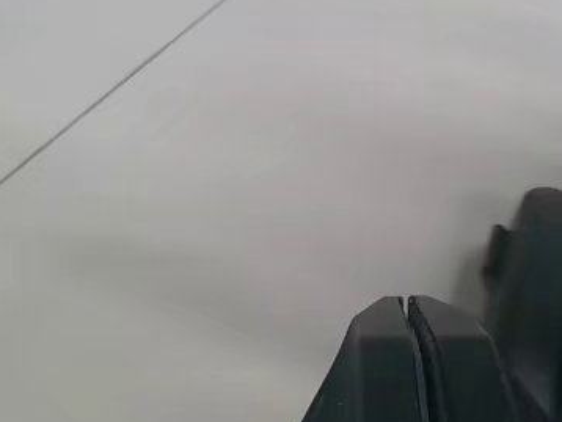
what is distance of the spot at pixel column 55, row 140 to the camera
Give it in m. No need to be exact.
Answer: 0.27 m.
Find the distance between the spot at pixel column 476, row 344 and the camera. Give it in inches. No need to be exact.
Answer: 3 in.
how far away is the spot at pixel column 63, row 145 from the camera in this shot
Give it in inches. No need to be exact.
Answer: 10 in.
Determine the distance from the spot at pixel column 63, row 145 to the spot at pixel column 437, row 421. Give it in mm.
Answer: 236 mm.
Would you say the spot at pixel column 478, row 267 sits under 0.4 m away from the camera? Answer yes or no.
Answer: Yes.
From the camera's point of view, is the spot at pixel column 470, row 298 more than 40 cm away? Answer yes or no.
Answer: No.
